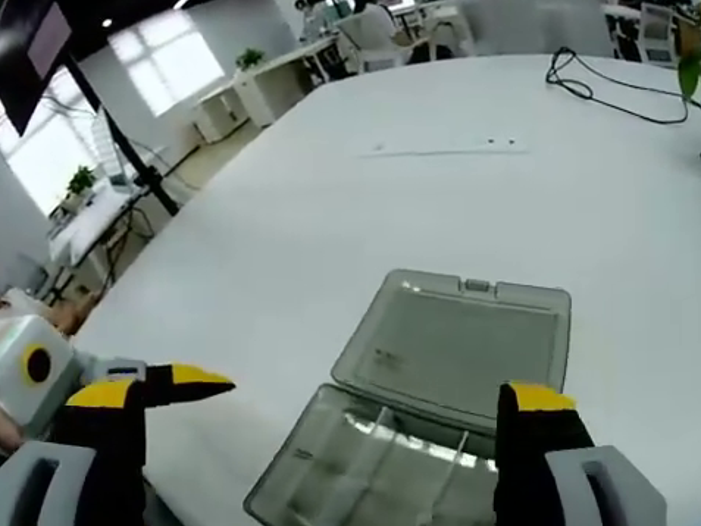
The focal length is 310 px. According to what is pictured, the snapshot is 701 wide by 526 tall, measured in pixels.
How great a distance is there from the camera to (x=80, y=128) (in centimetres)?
277.5

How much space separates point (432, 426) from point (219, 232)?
18.52 inches

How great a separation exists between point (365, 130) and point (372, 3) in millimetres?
1801

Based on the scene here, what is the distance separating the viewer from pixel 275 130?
0.839 meters

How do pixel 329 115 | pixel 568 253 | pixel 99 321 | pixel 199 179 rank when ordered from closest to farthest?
pixel 568 253 < pixel 99 321 < pixel 329 115 < pixel 199 179

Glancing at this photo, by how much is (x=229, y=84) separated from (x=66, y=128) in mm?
2497

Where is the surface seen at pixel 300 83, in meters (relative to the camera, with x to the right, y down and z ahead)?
(-0.613, -2.349, 3.534)

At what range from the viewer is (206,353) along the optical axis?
1.076 feet

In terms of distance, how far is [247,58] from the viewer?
327.5cm

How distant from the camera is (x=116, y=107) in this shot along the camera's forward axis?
3.100 meters

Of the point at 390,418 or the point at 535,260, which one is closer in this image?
the point at 390,418

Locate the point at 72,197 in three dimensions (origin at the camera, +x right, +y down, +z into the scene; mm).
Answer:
(-2696, -610, 2081)

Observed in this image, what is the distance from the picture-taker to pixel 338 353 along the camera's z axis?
0.275m

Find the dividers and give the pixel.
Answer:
(423,514)

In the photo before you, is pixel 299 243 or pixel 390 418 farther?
pixel 299 243

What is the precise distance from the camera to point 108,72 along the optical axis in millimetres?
2823

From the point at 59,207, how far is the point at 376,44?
334.6 cm

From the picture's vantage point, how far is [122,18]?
2610 millimetres
